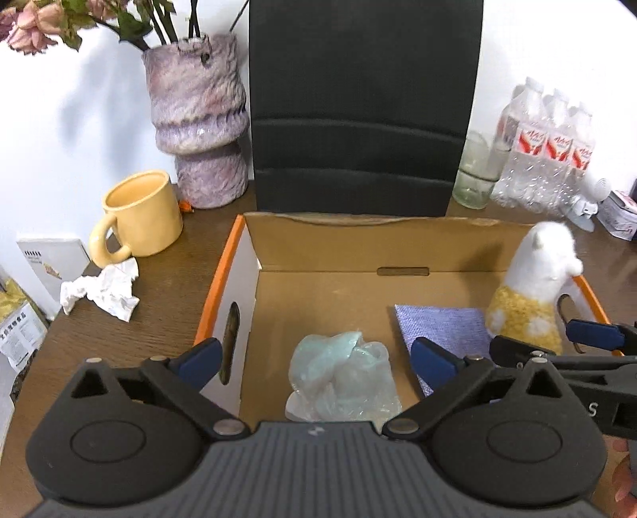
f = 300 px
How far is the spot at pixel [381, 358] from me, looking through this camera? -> I'd estimate 16.9 centimeters.
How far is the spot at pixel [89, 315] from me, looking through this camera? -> I'd estimate 26.7 centimeters.
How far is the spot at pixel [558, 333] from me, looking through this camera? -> I'd estimate 17.7 centimeters.
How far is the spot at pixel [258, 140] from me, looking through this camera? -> I'd estimate 33.0 centimeters.
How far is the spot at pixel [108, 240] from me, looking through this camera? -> I'd estimate 36.6 centimeters.
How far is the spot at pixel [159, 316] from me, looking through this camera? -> I'd estimate 27.3 centimeters.
